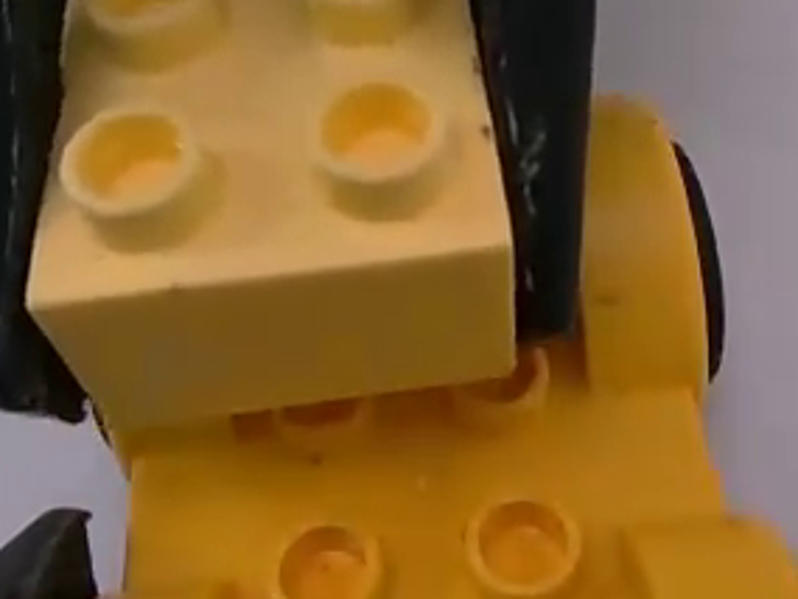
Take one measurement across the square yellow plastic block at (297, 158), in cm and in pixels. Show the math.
Actual size ≈ 3.3 cm
Edge pixels: (46, 196), (492, 129)
Size in the image = √((492 − 46)² + (196 − 129)²) = 451 px
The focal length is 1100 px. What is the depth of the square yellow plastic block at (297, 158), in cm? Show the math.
Distance from the camera = focal length × actual size ÷ size in the image = 1100 × 3.3 ÷ 451 = 8.0 cm
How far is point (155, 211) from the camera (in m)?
0.074
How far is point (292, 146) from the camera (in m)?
0.080
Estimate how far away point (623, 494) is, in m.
0.094
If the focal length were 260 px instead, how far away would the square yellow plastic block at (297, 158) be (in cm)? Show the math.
Distance from the camera = focal length × actual size ÷ size in the image = 260 × 3.3 ÷ 451 = 1.9 cm
